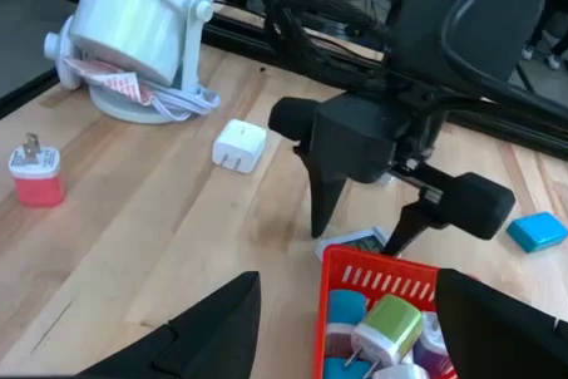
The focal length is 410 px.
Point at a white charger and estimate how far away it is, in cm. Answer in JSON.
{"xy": [238, 146], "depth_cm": 37.3}
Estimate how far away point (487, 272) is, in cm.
37.6
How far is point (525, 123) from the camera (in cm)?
60.6
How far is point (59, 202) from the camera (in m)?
0.308
